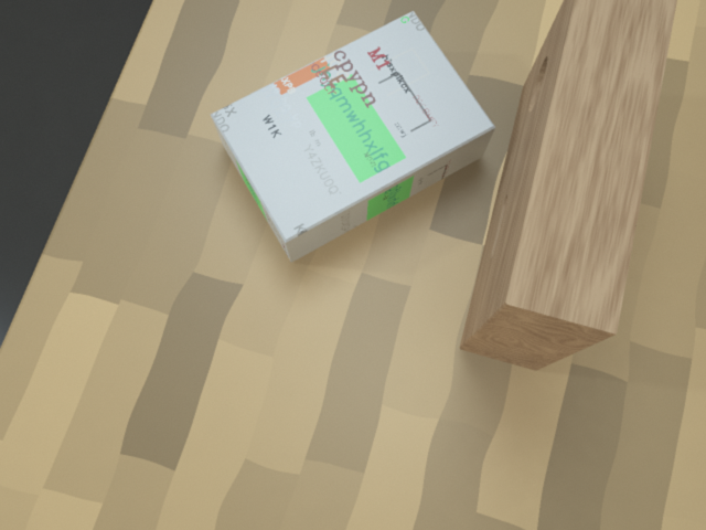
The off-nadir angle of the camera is 16°.
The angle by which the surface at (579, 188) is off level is 0°.
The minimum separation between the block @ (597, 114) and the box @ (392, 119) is 9 millimeters.
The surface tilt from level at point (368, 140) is 0°.
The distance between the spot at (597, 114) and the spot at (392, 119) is 81 millimeters.
